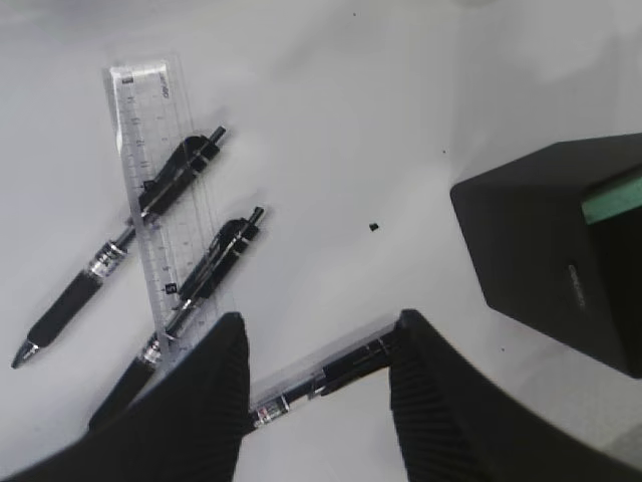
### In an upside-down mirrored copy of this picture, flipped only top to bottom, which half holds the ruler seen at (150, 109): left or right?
left

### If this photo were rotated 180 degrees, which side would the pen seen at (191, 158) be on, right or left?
right

